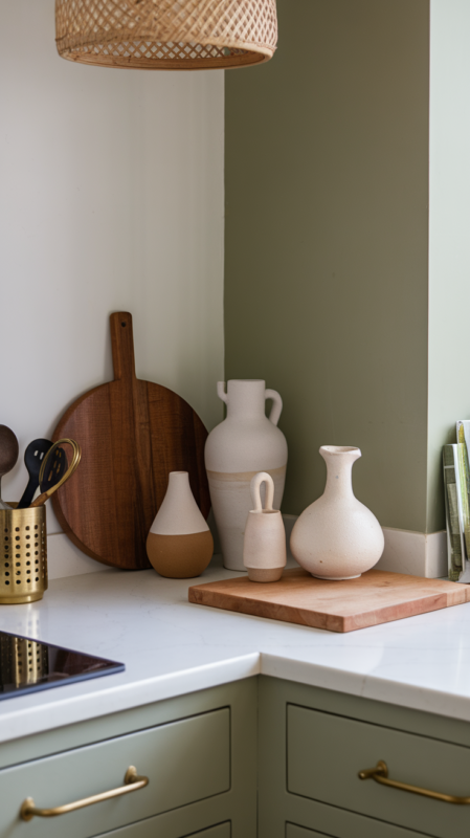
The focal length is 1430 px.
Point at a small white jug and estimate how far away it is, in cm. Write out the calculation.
Pixel: (264, 534)
Edges: (262, 471), (265, 581)
Span in pixels = √((265 - 262)² + (581 - 471)²) = 110 px
Actual span ≈ 18.1 cm
Distance = focal length · actual span / span in pixels = 1430 · 18.1 / 110 = 235.3 cm
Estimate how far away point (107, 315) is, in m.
2.587
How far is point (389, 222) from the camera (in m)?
2.478
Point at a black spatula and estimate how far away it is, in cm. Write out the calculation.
Pixel: (34, 468)
Edges: (24, 508), (41, 439)
Span in pixels = √((41 - 24)² + (508 - 439)²) = 71 px
Actual span ≈ 11.9 cm
Distance = focal length · actual span / span in pixels = 1430 · 11.9 / 71 = 239.7 cm
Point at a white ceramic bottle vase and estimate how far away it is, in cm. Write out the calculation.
Pixel: (243, 460)
Edges: (228, 567), (253, 380)
Span in pixels = √((253 - 228)² + (567 - 380)²) = 189 px
Actual span ≈ 33.7 cm
Distance = focal length · actual span / span in pixels = 1430 · 33.7 / 189 = 255.0 cm
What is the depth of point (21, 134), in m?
2.434
